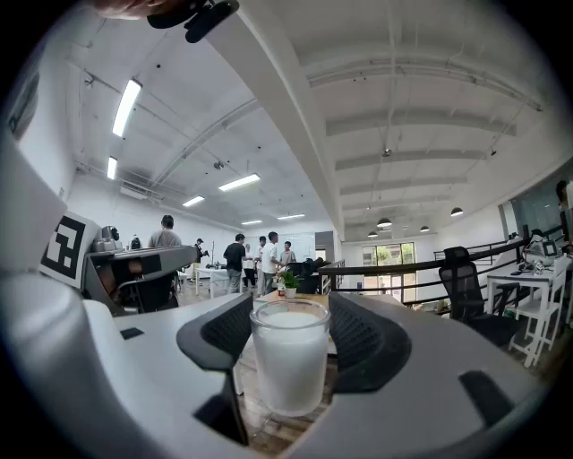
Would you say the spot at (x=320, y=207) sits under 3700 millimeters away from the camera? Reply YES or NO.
NO
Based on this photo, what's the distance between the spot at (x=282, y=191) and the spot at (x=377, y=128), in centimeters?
374.6 centimeters
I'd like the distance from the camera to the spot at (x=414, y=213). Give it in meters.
5.668 meters
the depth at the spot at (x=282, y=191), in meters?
5.221 meters
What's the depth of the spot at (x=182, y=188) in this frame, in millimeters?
4461 millimeters
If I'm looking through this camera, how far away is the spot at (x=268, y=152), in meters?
3.177 meters
